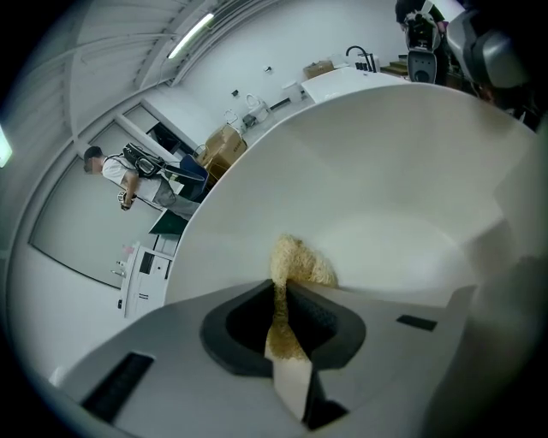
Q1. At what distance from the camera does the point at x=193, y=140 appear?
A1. 8.7 feet

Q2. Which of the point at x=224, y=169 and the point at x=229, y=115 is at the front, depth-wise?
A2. The point at x=224, y=169

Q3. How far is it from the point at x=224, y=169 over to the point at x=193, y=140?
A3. 5.5 feet

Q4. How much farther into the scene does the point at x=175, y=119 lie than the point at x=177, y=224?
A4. 1.6 feet

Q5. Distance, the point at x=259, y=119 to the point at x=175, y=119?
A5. 7.1 feet

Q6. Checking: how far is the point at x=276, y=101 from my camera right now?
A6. 9.5 feet

